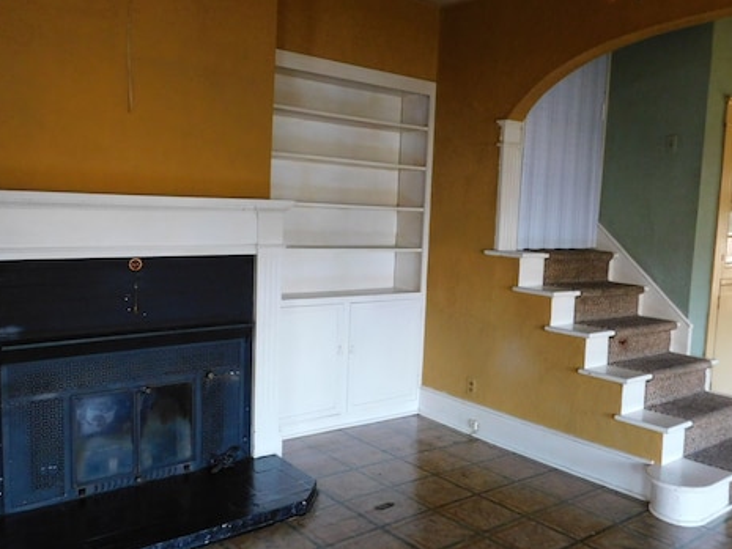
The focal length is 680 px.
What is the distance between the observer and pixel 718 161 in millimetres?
4170

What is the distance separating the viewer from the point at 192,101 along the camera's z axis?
11.0ft

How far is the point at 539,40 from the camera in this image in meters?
3.90

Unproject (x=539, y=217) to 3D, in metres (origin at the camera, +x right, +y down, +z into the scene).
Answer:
(1.17, -0.38, 4.53)

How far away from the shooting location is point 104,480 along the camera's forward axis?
3206mm

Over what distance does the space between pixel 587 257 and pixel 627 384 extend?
3.82 ft

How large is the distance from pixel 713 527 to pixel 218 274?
2701mm

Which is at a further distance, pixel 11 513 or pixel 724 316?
pixel 724 316

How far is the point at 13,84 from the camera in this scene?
2.92 meters

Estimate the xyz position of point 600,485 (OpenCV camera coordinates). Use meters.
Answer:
(1.27, 1.14, 3.61)

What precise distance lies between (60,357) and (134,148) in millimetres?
986

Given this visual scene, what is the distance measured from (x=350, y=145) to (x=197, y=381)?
1.90m

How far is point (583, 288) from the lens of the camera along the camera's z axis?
13.8ft

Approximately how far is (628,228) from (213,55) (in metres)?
2.86

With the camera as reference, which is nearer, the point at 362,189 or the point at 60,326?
the point at 60,326

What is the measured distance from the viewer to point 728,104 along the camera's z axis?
13.6 ft

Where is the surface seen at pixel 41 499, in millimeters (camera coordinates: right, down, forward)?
(-1391, 970, 3055)

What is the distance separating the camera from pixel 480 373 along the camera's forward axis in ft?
14.4

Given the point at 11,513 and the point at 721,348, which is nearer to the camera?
the point at 11,513

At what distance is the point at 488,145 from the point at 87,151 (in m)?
2.33

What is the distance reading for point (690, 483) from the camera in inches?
124
